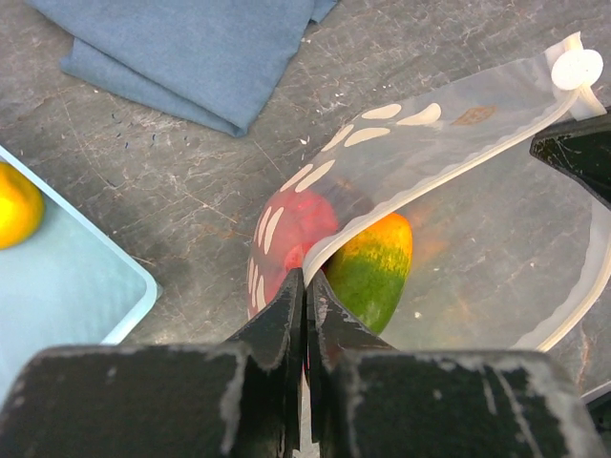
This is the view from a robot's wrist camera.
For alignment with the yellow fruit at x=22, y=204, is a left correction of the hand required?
Yes

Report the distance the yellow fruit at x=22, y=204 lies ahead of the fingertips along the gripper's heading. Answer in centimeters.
13 centimeters more.

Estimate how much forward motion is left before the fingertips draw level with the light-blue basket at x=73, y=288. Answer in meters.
0.10 meters more.

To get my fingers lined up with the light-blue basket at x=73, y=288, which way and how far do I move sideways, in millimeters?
For the light-blue basket at x=73, y=288: 217 millimeters to the left.

